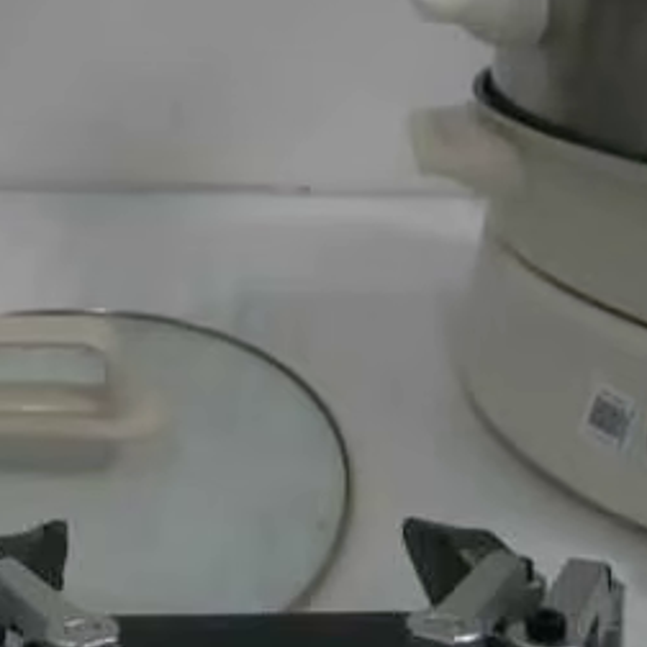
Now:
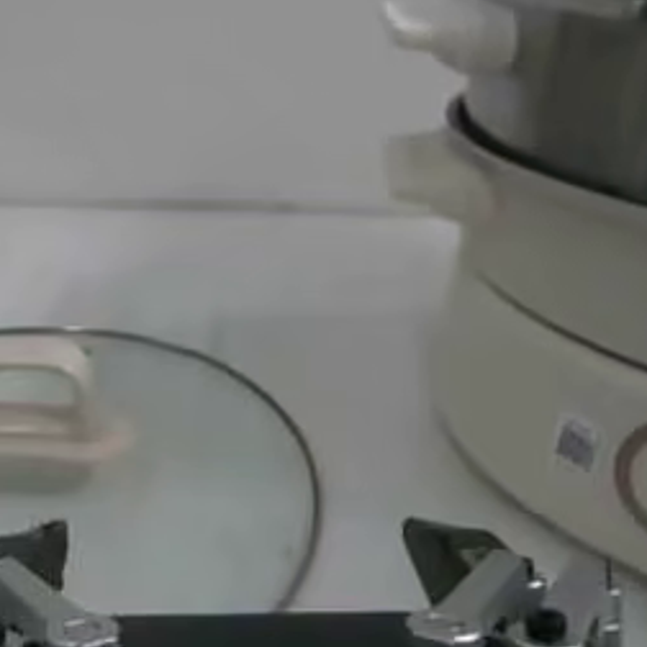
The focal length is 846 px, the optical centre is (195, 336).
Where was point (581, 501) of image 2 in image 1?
[614, 472]
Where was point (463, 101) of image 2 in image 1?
[490, 75]
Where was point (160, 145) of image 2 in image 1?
[177, 127]
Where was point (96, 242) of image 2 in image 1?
[115, 225]
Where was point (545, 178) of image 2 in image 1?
[576, 147]
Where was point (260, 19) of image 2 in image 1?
out of view
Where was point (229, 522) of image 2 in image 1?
[260, 498]
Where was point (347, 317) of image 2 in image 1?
[370, 295]
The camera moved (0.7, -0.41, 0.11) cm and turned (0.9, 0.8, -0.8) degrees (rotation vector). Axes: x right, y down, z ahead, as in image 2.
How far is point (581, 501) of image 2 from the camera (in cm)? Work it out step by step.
In image 1: (614, 472)
Lens distortion: small
With the camera's turn undone = (614, 472) rotated by (-0.9, -0.8, 0.8) degrees = (598, 490)
Shift in x = 598 - 581 = 17 px
Pixels from centre = 598 - 195 = 403 px
Depth = (focal length · move right - pixels from centre · move ahead) / shift = (846 · 0.7 - 403 · 0.11) / 17 = (592.2 - 44.33) / 17 = 547.87 / 17 = 32.2 cm
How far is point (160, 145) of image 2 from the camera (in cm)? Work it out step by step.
In image 1: (177, 127)
Lens distortion: small
With the camera's turn undone = (177, 127) rotated by (-0.9, -0.8, 0.8) degrees = (168, 141)
Shift in x = 168 - 160 = 8 px, too small to triangulate
Depth by eye ≈ 69.2 cm
